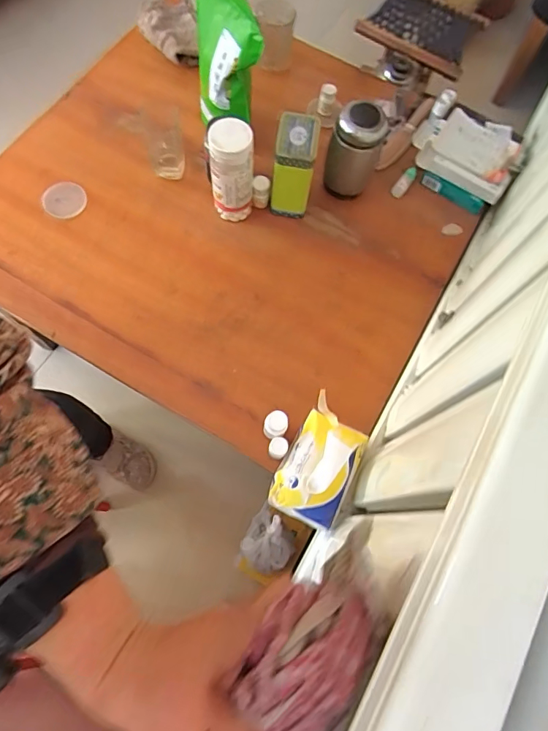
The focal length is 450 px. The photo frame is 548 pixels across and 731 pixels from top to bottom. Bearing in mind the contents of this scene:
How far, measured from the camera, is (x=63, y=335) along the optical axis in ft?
2.303

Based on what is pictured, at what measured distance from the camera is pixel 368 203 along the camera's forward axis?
81.3 cm

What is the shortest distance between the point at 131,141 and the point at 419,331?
62.6cm

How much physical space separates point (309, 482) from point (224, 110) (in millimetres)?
623

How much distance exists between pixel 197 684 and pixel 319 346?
53.7cm

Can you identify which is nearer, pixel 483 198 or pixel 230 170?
pixel 230 170

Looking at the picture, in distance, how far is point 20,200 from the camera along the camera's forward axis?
29.84 inches

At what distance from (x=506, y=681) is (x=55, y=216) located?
847 millimetres

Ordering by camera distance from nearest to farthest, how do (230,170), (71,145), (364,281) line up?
1. (230,170)
2. (364,281)
3. (71,145)

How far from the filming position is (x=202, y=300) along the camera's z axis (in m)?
0.751

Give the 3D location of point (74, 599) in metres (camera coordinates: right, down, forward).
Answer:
(-0.113, 0.132, 0.255)

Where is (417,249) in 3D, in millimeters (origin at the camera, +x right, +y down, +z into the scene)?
(249, -201, 784)

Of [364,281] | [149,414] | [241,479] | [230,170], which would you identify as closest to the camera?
[230,170]

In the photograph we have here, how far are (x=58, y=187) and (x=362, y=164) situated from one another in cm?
51.9

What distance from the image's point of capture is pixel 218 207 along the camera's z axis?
0.778 m

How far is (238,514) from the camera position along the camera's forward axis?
1367mm

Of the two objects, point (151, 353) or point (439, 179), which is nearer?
point (151, 353)

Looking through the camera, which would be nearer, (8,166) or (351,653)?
(351,653)

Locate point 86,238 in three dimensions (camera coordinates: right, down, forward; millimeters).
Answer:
(-318, -215, 766)

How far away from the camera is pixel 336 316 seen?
740 mm

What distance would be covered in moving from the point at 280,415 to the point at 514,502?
41.1cm

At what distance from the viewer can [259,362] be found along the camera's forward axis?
28.21 inches

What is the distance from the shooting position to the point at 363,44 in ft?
4.014
